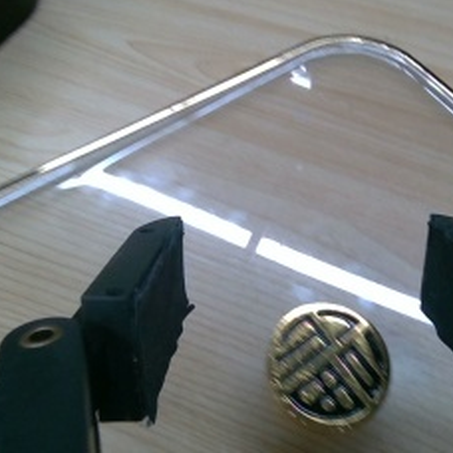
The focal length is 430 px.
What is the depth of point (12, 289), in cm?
15.4
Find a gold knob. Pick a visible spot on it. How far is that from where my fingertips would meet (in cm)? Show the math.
Where the fingertips would meet: pixel (301, 239), depth ≈ 11.2 cm
Gold knob: pixel (330, 364), depth ≈ 11.7 cm
Ahead = object depth − fingertip depth = 11.7 − 11.2 = 0.5 cm
Right of the fingertips ≈ 0.8 cm
Down from the fingertips ≈ 3.4 cm
Total distance = √(ahead² + right² + down²) = √(0.5² + 0.8² + 3.4²) = 3.5 cm
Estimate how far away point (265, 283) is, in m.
0.156
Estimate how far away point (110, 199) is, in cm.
17.3
